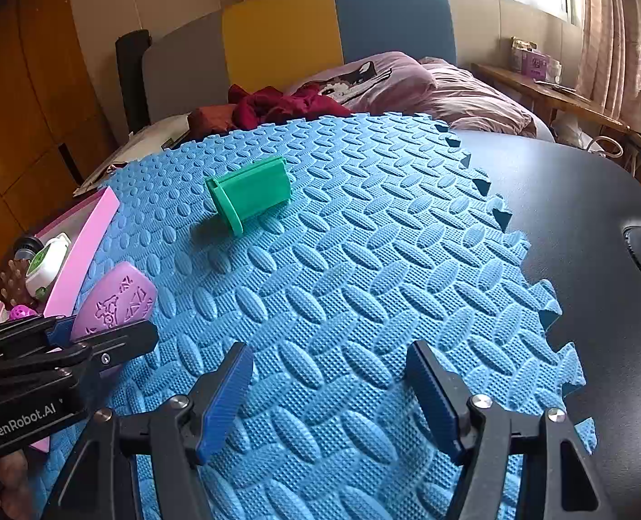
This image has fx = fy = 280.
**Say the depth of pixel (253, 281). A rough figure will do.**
0.17 metres.

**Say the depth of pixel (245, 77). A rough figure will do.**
0.75 metres.

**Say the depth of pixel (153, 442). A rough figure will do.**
0.05 metres.

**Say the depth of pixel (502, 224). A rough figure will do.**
0.17 metres.

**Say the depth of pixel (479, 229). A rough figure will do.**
0.17 metres.

